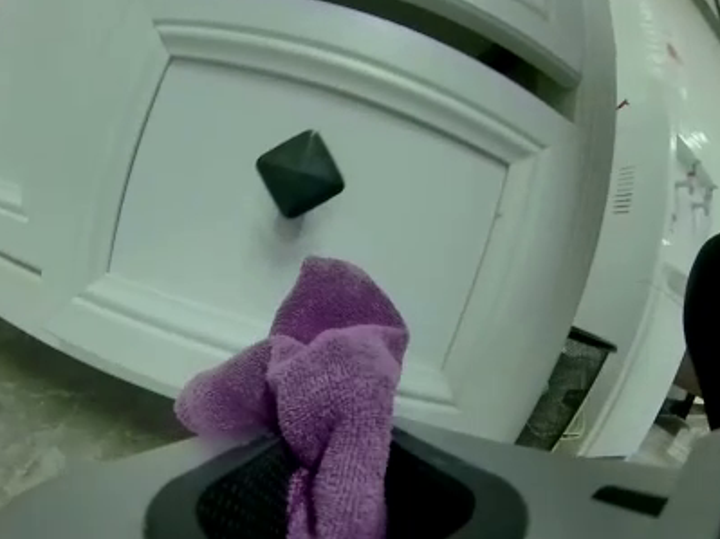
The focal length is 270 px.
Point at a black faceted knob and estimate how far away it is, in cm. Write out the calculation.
Location: (296, 172)
Edge pixels: (269, 191), (331, 156)
Size in pixels = sqrt((331 - 269)^2 + (191 - 156)^2) = 71 px
True size: about 3.0 cm
Depth = focal length * true size / size in pixels = 270 * 3.0 / 71 = 11.4 cm
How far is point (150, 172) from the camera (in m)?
0.120
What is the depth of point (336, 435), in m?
0.074
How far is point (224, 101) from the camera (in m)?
0.116
